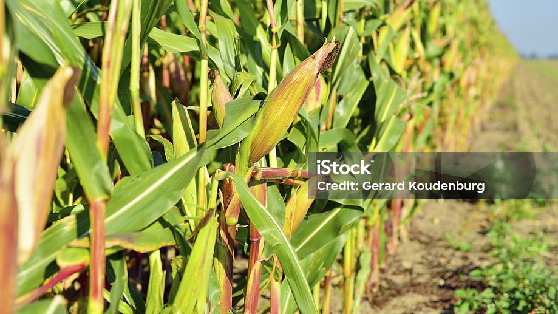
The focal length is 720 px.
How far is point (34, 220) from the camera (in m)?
0.909
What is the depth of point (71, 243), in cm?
106.2
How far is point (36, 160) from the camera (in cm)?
89.4
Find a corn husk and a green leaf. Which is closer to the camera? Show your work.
Corn husk: pixel (39, 158), depth ≈ 89.6 cm
Green leaf: pixel (74, 54), depth ≈ 113.4 cm
Comparison: 89.6 < 113.4
Closer: corn husk
